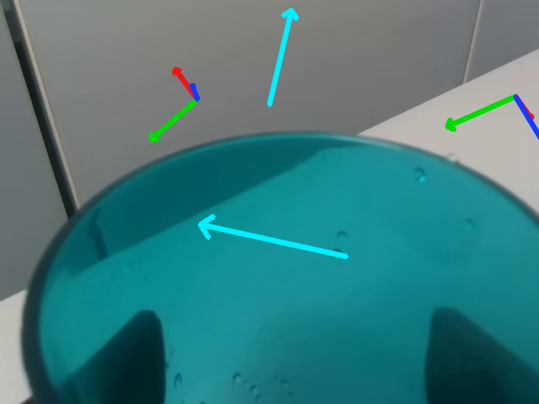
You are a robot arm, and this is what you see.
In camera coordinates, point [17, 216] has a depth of 34.0 centimetres.
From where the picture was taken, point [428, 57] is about 48.8 centimetres away.
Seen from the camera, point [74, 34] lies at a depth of 31.6 centimetres.
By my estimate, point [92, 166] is 36.6 centimetres from the camera.
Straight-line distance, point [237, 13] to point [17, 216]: 20.4 centimetres.
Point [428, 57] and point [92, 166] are 32.1 centimetres apart.
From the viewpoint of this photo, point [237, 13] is 36.7 centimetres away.
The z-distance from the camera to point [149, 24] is 33.7 centimetres.
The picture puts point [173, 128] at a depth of 38.6 centimetres.
